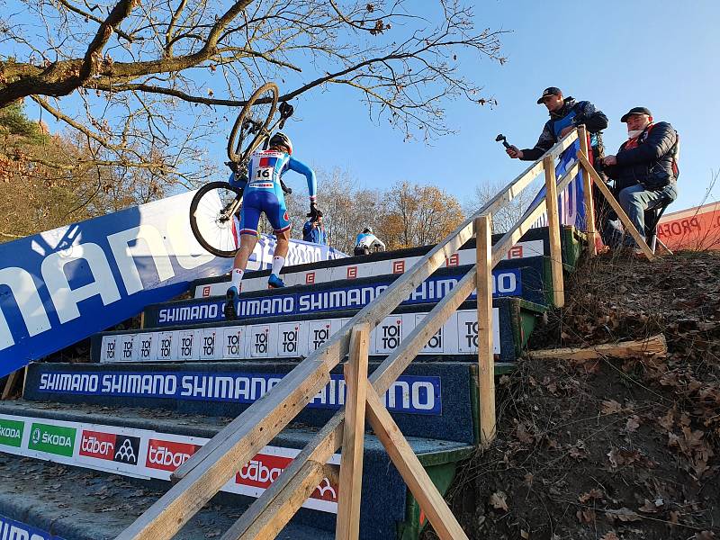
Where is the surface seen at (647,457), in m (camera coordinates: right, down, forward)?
(1.43, 0.93, 2.51)

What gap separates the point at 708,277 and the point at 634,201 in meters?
1.38

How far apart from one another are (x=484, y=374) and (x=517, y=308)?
660 mm

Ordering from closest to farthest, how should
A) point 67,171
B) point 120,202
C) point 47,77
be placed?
point 47,77 < point 67,171 < point 120,202

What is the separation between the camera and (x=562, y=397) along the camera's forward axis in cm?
291

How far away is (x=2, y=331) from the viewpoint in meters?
5.02

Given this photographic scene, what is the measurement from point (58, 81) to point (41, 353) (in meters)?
3.48

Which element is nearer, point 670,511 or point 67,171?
point 670,511

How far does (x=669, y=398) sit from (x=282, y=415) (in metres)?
2.29

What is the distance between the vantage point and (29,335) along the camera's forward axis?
17.1 feet

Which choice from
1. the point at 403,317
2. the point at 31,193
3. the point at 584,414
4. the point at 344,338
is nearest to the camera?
the point at 344,338

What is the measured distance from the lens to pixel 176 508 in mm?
1218

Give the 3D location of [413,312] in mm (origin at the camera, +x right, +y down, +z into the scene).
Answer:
(386, 308, 3641)

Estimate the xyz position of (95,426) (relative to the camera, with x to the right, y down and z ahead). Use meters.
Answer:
(-1.86, 1.10, 3.56)

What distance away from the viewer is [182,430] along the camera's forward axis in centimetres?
310

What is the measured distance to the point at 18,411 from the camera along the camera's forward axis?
4.18 meters

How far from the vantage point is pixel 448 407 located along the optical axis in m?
2.76

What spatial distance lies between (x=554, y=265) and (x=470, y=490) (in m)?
1.80

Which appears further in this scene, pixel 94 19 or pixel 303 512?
pixel 94 19

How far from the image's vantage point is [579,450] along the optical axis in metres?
2.59

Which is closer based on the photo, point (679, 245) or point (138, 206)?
point (679, 245)

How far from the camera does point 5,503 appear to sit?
9.29ft

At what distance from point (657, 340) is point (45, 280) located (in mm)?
5621
